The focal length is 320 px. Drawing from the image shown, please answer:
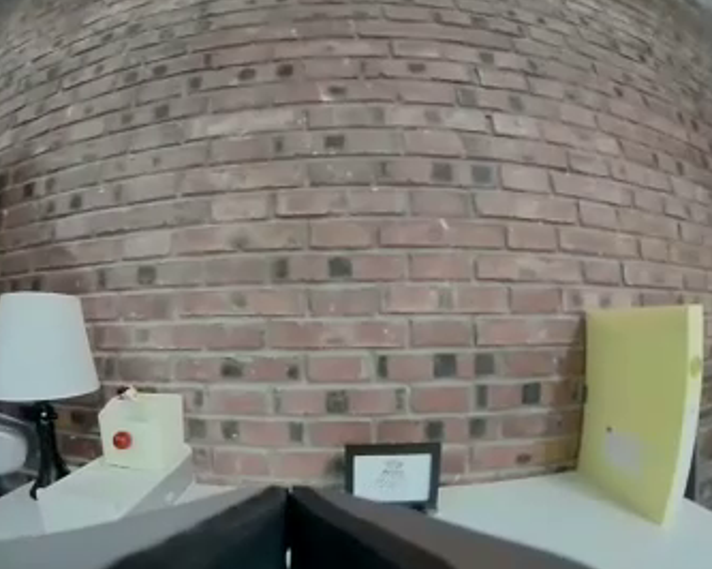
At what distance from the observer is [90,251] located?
1.712 ft

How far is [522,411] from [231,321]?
0.569 meters

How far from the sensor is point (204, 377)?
51.8 cm

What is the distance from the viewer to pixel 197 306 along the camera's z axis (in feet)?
1.747

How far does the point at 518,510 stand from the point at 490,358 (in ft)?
0.868

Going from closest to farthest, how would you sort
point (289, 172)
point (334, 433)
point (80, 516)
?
point (80, 516) → point (334, 433) → point (289, 172)

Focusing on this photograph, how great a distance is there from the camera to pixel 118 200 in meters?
0.541

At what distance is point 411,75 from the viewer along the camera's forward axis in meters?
0.633

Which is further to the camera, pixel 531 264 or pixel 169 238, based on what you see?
pixel 531 264

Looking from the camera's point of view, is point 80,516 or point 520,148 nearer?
point 80,516

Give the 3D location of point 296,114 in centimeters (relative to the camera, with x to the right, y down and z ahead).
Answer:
(-10.6, -33.3, 59.7)

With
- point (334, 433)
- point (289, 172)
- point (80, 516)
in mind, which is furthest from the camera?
point (289, 172)

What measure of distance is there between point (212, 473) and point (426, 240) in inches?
22.99

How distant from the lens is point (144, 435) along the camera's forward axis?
1.281 ft

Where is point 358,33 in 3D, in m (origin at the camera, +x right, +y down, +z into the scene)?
(0.024, -0.550, 0.638)

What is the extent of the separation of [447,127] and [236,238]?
46.1 centimetres

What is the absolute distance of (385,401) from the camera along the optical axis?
1.795ft

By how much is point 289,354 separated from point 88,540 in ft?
1.661

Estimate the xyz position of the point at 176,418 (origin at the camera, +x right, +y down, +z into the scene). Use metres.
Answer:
(-0.300, 0.224, 0.460)

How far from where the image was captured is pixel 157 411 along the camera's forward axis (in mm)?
428

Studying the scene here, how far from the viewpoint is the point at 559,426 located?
57.6 centimetres

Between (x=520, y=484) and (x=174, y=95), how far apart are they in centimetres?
104.2

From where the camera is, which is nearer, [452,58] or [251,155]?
[251,155]
